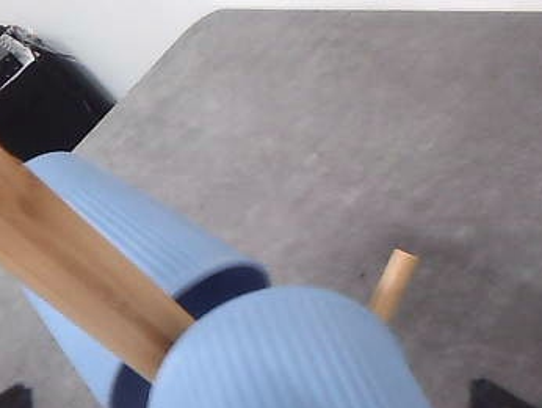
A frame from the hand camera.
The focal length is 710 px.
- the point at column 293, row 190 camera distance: 0.64 meters
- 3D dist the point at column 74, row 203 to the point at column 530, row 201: 0.33 meters
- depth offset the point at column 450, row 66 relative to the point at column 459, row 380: 0.21 meters
